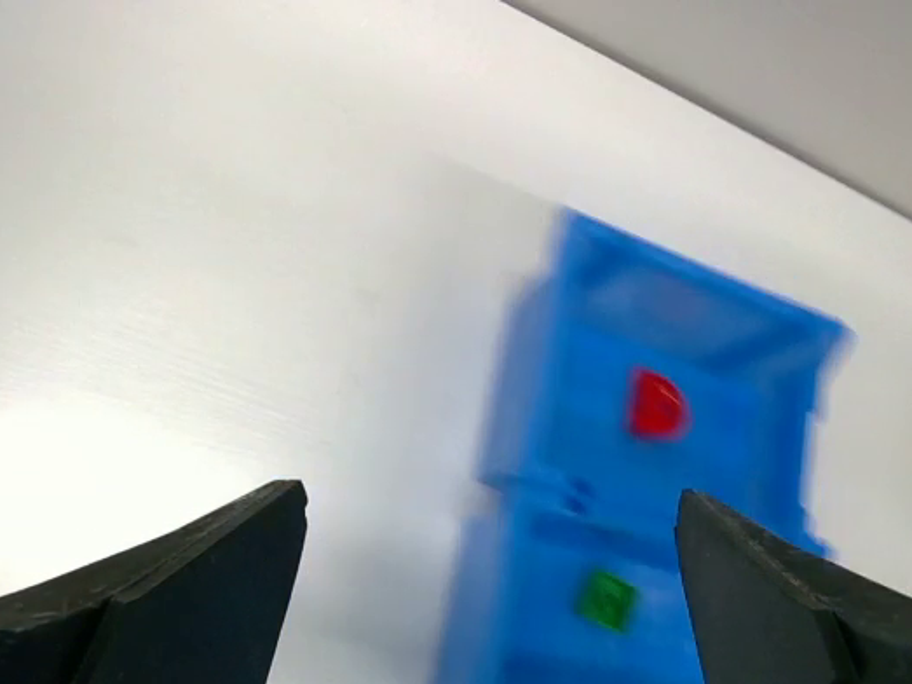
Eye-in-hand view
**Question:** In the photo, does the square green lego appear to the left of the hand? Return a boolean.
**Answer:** False

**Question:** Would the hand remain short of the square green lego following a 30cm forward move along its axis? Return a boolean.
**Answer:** False

